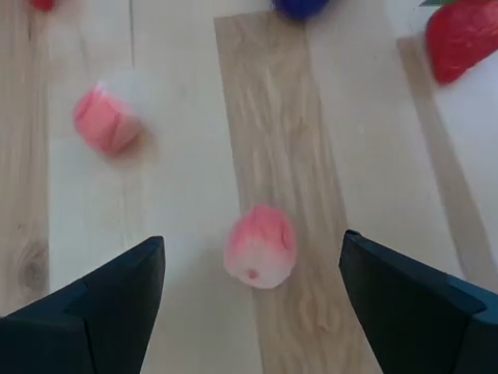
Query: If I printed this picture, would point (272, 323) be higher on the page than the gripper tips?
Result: no
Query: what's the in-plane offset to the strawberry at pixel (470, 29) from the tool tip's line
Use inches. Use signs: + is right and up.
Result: (+3.9, +2.8)
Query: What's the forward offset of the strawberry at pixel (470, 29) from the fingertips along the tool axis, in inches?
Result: 2.5
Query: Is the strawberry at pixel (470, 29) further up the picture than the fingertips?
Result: yes
